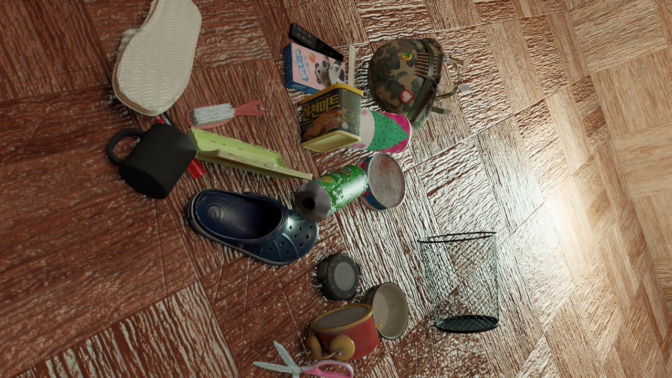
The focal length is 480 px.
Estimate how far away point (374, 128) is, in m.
1.011
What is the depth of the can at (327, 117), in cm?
96.5
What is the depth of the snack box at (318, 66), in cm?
103.2
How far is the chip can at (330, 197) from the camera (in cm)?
91.8
